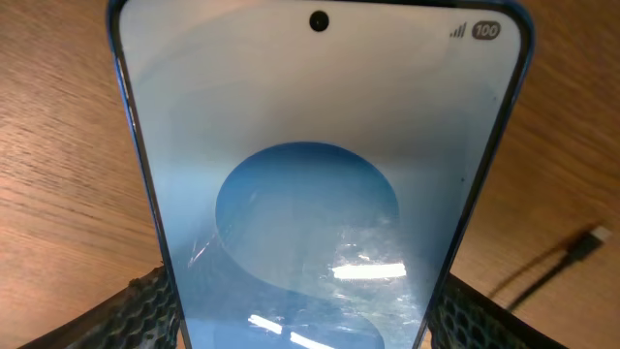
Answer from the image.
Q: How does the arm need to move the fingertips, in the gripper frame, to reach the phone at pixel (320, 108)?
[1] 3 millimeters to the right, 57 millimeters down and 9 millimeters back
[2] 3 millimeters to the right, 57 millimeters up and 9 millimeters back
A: 2
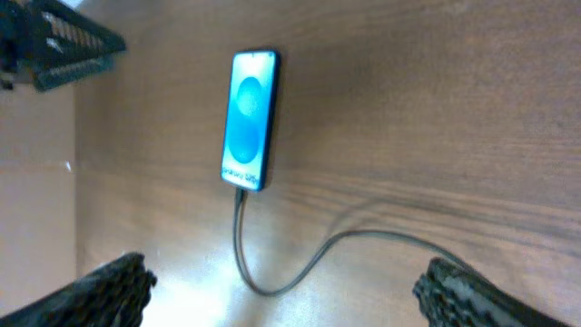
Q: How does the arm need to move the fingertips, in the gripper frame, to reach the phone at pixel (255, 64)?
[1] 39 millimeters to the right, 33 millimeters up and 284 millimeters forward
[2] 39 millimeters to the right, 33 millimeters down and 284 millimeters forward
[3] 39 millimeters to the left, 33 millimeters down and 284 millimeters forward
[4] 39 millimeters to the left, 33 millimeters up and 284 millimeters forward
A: 4
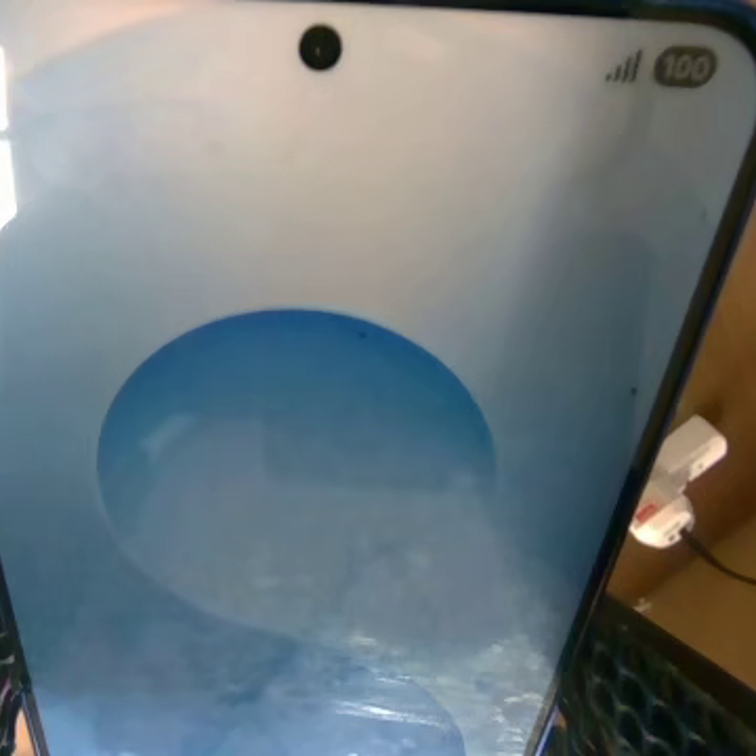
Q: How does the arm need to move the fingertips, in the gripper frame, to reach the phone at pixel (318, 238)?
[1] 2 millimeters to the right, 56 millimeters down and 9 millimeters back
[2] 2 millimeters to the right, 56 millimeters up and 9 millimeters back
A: 2
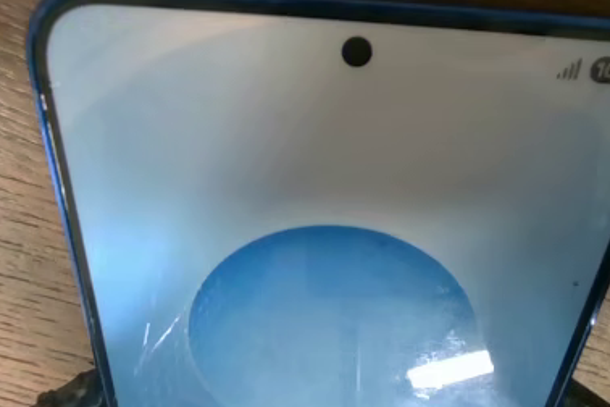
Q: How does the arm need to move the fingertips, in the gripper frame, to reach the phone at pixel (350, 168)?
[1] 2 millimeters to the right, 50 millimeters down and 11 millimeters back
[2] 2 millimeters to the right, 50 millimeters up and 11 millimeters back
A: 2
